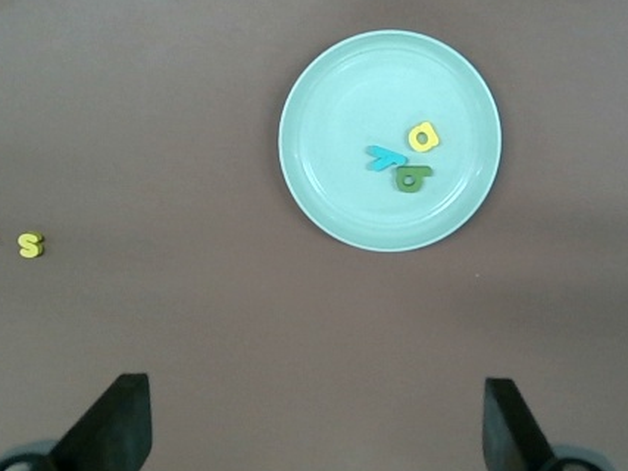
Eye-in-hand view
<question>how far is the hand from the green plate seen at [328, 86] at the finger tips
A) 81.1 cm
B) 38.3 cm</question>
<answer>B) 38.3 cm</answer>
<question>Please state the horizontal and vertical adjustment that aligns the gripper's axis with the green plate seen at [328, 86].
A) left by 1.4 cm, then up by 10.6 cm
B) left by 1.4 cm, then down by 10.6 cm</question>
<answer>A) left by 1.4 cm, then up by 10.6 cm</answer>
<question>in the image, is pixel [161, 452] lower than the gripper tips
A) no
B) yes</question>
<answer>B) yes</answer>
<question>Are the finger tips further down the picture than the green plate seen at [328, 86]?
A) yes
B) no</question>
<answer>A) yes</answer>
